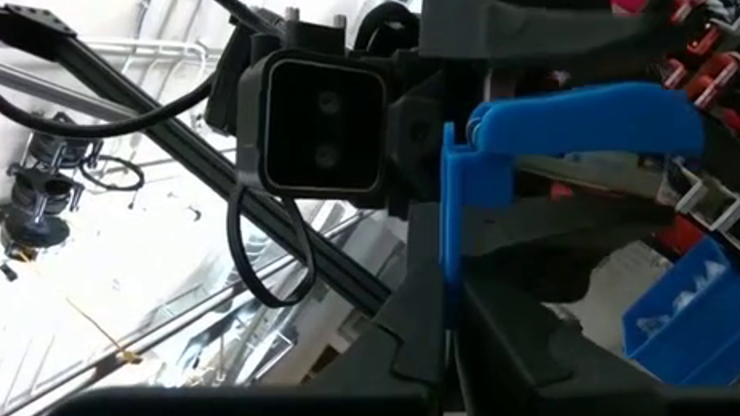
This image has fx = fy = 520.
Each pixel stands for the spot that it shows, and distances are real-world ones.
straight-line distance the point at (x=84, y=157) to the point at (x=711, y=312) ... 113.9 in
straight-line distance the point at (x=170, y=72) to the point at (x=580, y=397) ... 130.9 in
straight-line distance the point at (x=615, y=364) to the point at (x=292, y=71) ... 5.5 in
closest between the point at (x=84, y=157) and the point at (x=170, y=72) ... the point at (x=84, y=157)
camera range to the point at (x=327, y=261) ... 25.0 in
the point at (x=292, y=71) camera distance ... 6.7 in
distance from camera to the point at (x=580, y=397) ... 1.9 in
